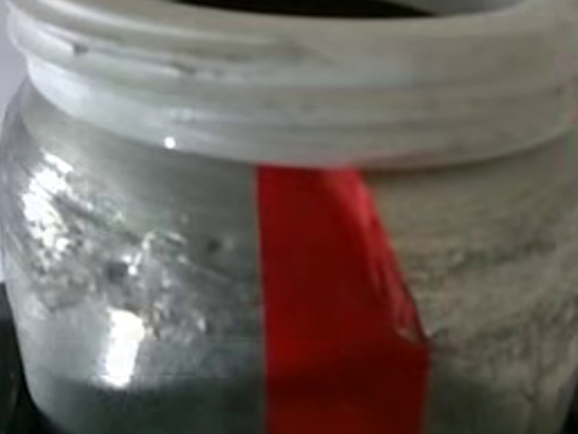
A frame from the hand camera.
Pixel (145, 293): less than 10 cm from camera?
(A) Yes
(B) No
A
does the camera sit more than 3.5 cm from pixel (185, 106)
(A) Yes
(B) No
A
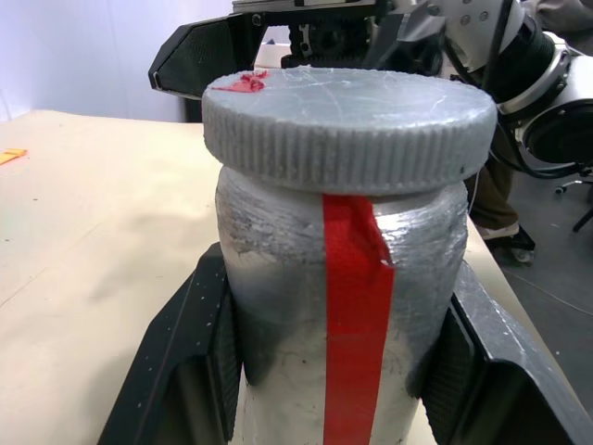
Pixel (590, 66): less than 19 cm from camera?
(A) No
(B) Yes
A
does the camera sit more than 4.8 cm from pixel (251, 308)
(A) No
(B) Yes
B
